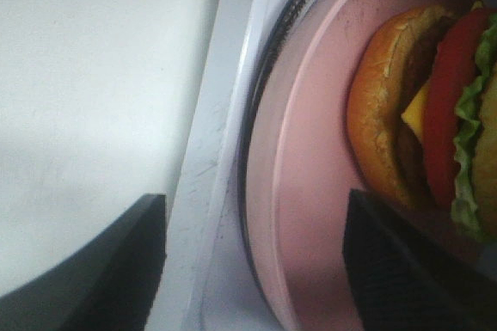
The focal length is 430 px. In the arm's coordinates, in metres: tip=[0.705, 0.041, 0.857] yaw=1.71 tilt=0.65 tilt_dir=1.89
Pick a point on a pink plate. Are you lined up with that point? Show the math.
Pink plate: at (303, 174)
Going straight down, the gripper lands at: (117, 133)
Gap right in the image ≈ 0.066 m
Gap up in the image ≈ -0.018 m
Image right, in the arm's axes = (cos(yaw), sin(yaw)) = (cos(1.71), sin(1.71)) = (-0.139, 0.990)
Image up, in the arm's axes = (-sin(yaw), cos(yaw)) = (-0.990, -0.139)
Move = gap right × image right + gap up × image up = 0.066 × (-0.139, 0.990) + (-0.018) × (-0.990, -0.139) = (0.009, 0.068) m
Goal = tip + move = (0.705, 0.041) + (0.009, 0.068) = (0.714, 0.109) m
Distance to move = √(0.009² + 0.068²) = 0.069 m
Lined up (within 0.02 m)? 0.069 ≥ 0.02, so no
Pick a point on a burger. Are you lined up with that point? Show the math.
Burger: at (438, 116)
Going straight down, the gripper lands at: (117, 133)
Gap right in the image ≈ 0.092 m
Gap up in the image ≈ 0.016 m
Image right, in the arm's axes = (cos(yaw), sin(yaw)) = (cos(1.71), sin(1.71)) = (-0.139, 0.990)
Image up, in the arm's axes = (-sin(yaw), cos(yaw)) = (-0.990, -0.139)
Move = gap right × image right + gap up × image up = 0.092 × (-0.139, 0.990) + 0.016 × (-0.990, -0.139) = (-0.029, 0.089) m
Goal = tip + move = (0.705, 0.041) + (-0.029, 0.089) = (0.676, 0.130) m
Distance to move = √((-0.029)² + 0.089²) = 0.094 m
Lined up (within 0.02 m)? 0.094 ≥ 0.02, so no
